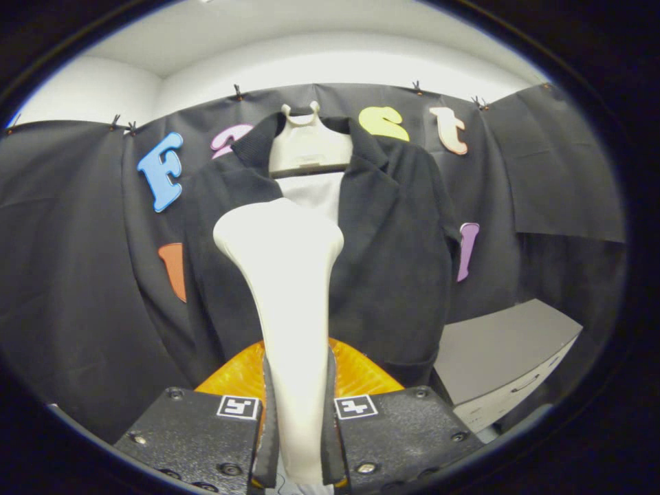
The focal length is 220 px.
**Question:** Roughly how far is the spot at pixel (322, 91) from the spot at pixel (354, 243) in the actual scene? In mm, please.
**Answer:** ~849 mm

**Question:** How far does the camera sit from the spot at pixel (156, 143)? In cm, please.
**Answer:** Roughly 66.1 cm.

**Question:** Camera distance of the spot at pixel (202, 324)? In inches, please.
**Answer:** Roughly 11.0 in.

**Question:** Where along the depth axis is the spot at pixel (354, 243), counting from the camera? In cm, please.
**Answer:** Depth: 26.5 cm.

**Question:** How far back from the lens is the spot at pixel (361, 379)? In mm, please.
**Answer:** Depth: 85 mm.

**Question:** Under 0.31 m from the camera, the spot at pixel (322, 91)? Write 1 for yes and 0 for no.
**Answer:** 0

